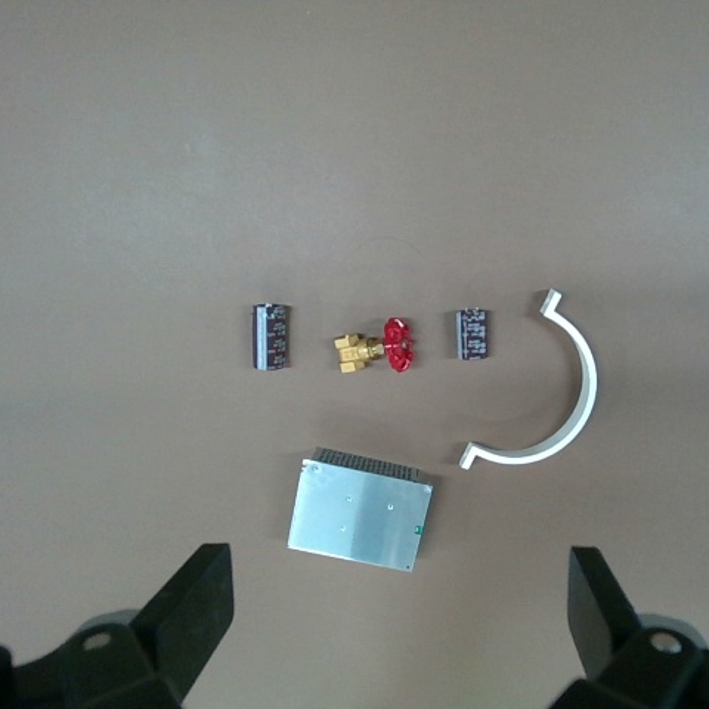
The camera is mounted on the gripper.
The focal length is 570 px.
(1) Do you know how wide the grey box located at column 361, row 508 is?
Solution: roughly 0.129 m
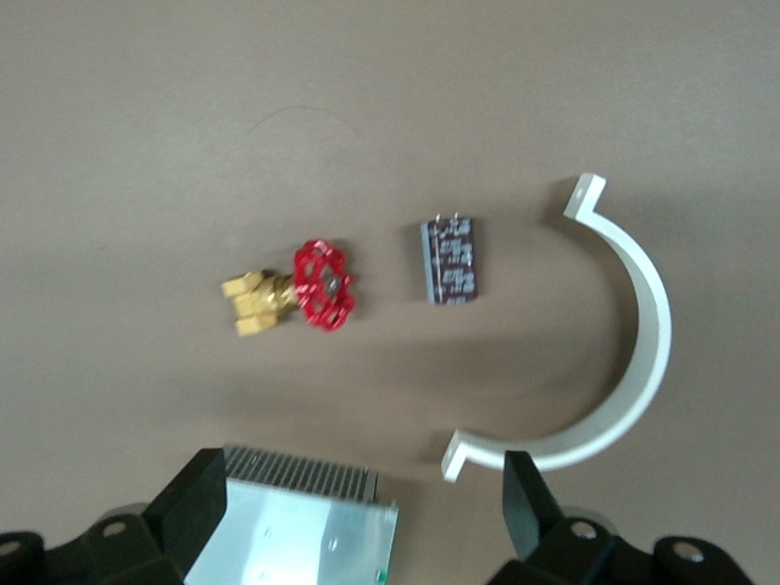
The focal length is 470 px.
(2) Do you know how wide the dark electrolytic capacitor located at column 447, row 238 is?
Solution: roughly 0.027 m
